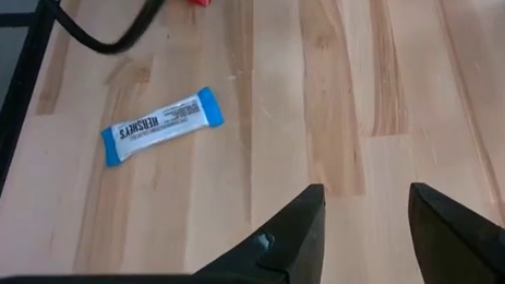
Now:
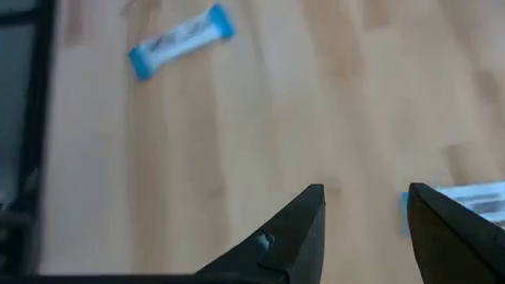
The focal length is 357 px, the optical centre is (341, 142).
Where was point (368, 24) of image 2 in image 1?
[374, 131]
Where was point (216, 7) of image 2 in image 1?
[207, 90]
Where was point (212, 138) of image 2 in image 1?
[172, 251]
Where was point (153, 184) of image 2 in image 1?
out of view
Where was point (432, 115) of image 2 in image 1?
hidden
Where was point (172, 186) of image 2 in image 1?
out of view
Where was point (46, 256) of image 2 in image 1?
out of view
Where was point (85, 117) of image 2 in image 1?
[38, 204]
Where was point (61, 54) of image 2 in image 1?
[30, 121]
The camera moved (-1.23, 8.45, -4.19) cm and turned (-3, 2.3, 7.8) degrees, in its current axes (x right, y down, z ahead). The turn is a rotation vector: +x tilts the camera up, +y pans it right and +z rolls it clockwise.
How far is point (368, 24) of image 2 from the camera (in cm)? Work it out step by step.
Same point in image 1: (374, 131)
Lens distortion: small
Corrected for the turn = (374, 131) rotated by (3, -2.3, -7.8) degrees = (357, 109)
Disparity in y = 109 - 24 = 85 px
Pixels from centre = 109 - 142 = -33 px
Depth = (focal length · move down - pixels from centre · move ahead) / disparity = (357 · 8.45 - (-33) · (-4.19)) / 85 = (3016.65 - 138.27) / 85 = 2878.38 / 85 = 33.9 cm
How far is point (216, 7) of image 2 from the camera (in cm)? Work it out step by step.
Same point in image 1: (207, 90)
Lens distortion: small
Corrected for the turn = (207, 90) rotated by (3, -2.3, -7.8) degrees = (182, 90)
Disparity in y = 90 - 7 = 83 px
Pixels from centre = 90 - 142 = -52 px
Depth = (focal length · move down - pixels from centre · move ahead) / disparity = (357 · 8.45 - (-52) · (-4.19)) / 83 = (3016.65 - 217.88) / 83 = 2798.77 / 83 = 33.7 cm
